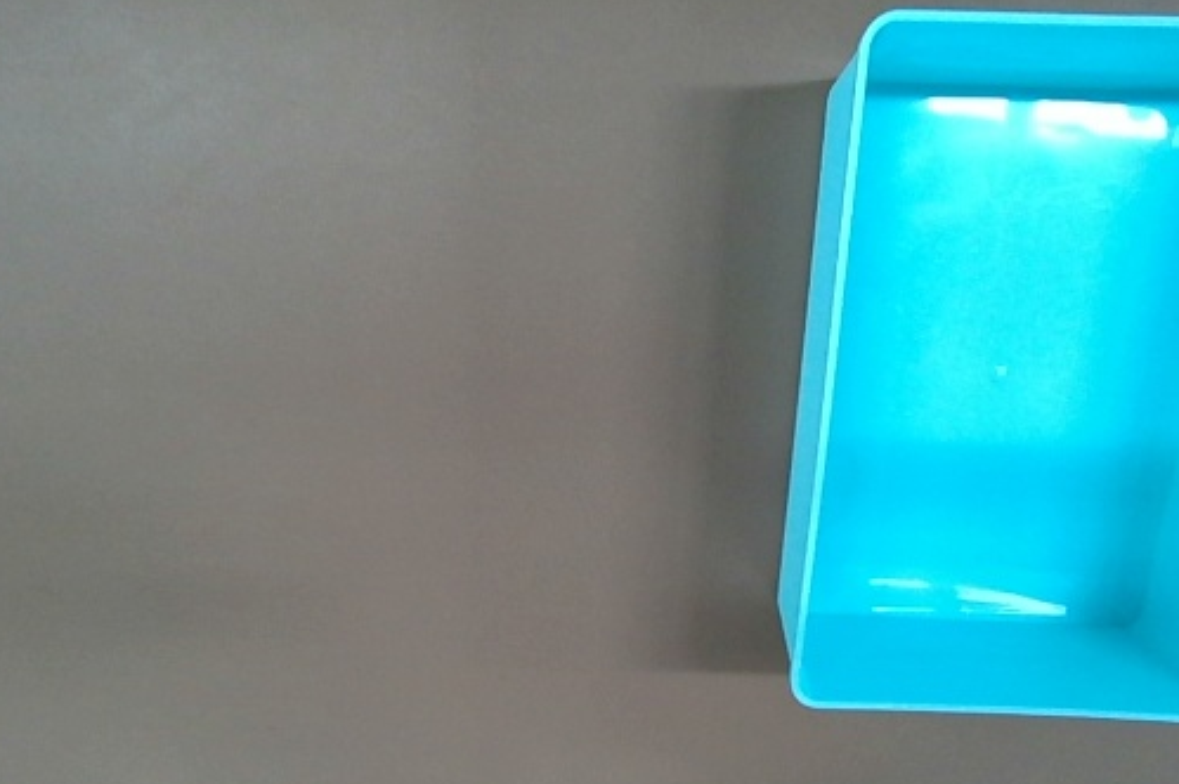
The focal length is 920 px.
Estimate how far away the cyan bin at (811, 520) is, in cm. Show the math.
Actual size ≈ 31.8 cm
Opposite edges: (1046, 713), (1075, 17)
Size in the image = √((1075 − 1046)² + (713 − 17)²) = 697 px
Distance from the camera = focal length × actual size ÷ size in the image = 920 × 31.8 ÷ 697 = 42.0 cm
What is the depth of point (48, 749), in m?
0.61
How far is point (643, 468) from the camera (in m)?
0.54
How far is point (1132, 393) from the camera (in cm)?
51.1
